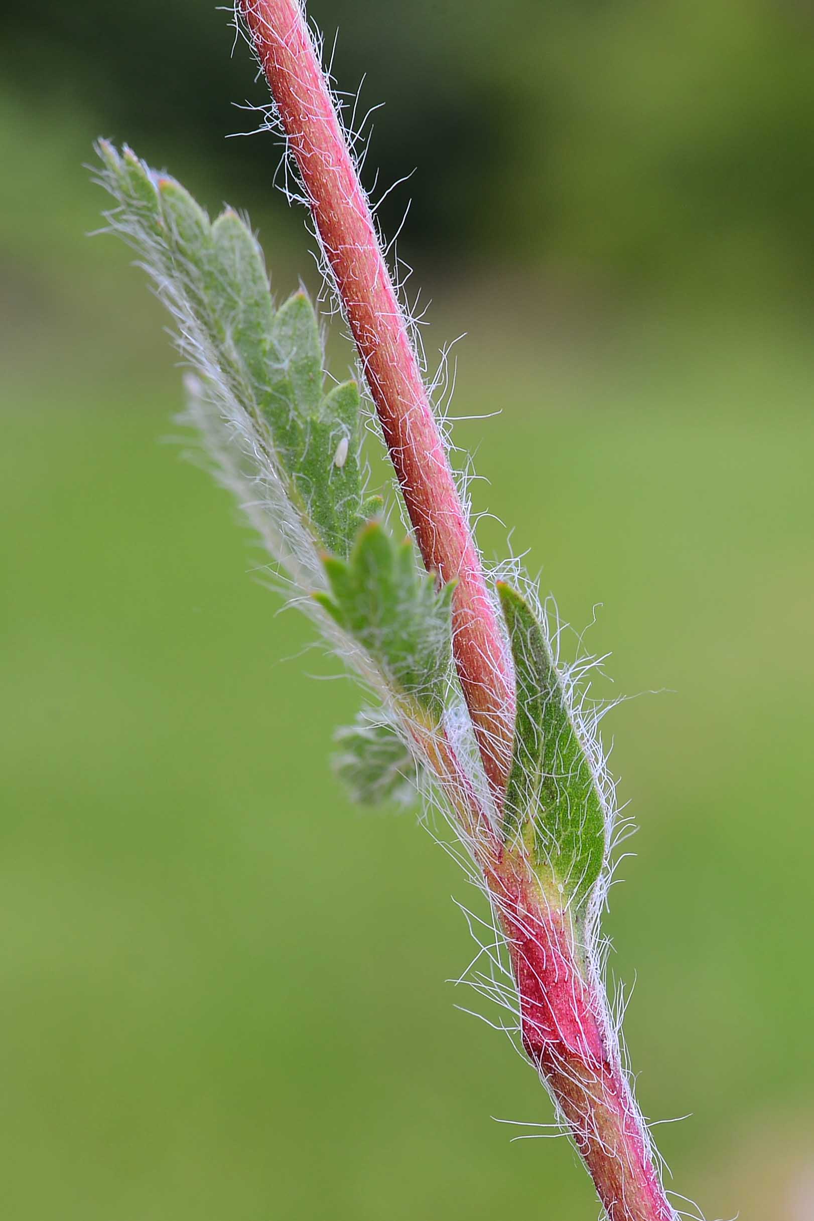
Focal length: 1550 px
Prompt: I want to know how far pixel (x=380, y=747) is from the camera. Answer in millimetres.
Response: 61

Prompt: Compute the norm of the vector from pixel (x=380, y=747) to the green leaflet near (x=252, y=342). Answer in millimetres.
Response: 20

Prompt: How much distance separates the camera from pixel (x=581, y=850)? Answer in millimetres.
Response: 50

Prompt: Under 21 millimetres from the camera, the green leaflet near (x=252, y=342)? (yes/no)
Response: no

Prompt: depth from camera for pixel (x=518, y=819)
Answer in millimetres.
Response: 50

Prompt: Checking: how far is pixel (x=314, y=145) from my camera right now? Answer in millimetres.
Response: 47

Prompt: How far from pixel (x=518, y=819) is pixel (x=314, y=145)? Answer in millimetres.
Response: 22

